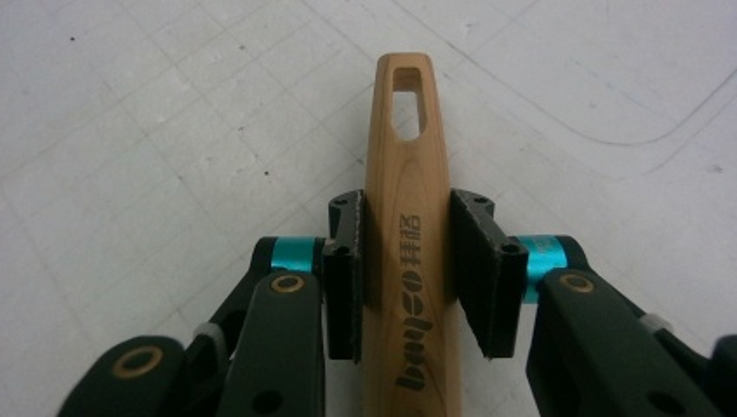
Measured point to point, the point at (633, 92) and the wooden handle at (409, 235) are 0.105 m apart.
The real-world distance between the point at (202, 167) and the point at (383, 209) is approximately 0.073 m.
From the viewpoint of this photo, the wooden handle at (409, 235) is 0.083 m away.
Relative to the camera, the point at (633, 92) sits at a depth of 0.129 m.
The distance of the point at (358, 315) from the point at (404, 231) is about 0.021 m.
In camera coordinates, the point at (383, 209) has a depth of 0.085 m.
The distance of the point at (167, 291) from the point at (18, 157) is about 0.078 m.
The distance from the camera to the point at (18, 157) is 0.131 m.
